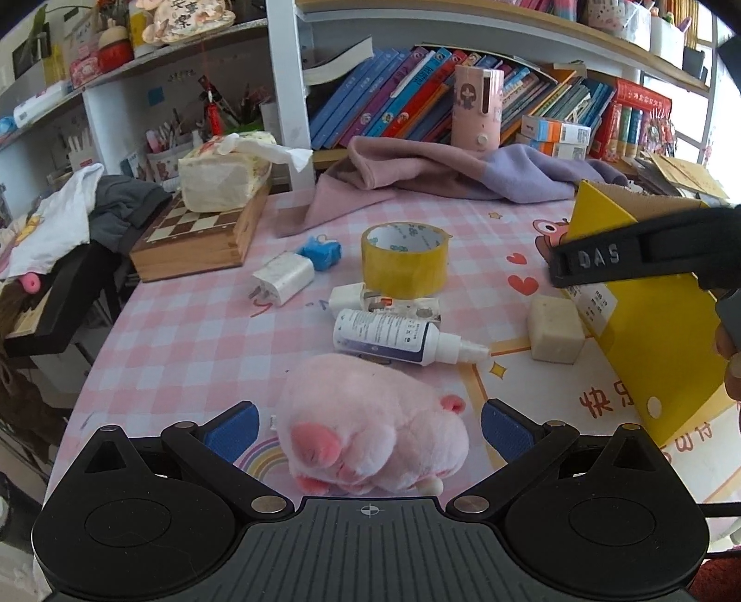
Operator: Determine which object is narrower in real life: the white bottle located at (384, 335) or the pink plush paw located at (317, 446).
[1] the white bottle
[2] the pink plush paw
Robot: 2
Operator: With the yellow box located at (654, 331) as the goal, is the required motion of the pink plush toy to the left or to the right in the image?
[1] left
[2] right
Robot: 2
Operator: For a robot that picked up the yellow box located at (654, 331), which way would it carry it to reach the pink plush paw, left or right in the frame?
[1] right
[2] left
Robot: 2
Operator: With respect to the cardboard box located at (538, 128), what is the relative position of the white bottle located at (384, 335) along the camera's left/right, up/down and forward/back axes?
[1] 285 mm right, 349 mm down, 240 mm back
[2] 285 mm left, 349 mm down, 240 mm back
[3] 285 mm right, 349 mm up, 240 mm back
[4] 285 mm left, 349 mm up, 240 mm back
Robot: 2
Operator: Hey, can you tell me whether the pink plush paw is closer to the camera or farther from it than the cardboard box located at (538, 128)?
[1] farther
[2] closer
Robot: 2
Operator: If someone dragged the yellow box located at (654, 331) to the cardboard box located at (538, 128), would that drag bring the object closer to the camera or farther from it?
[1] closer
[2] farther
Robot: 2
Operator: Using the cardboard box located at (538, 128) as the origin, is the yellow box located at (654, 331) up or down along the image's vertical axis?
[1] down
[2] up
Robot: 1
